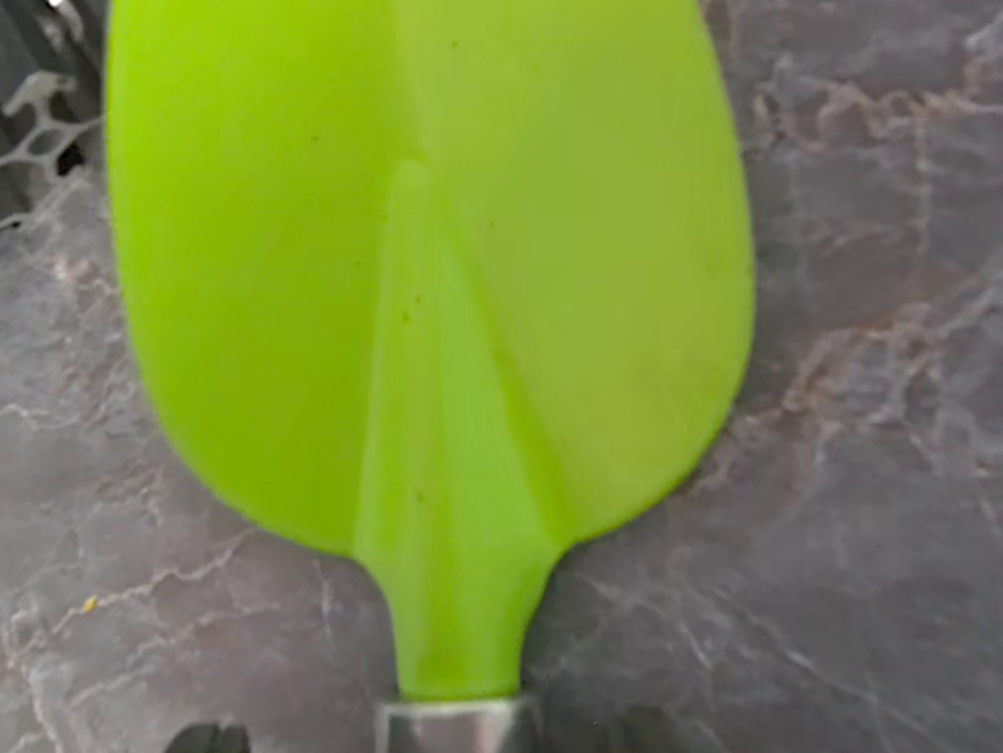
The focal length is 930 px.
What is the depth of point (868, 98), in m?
0.09
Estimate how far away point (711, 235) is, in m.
0.09
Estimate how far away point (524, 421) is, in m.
0.10
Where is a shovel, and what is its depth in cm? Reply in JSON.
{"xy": [436, 239], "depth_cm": 9.6}
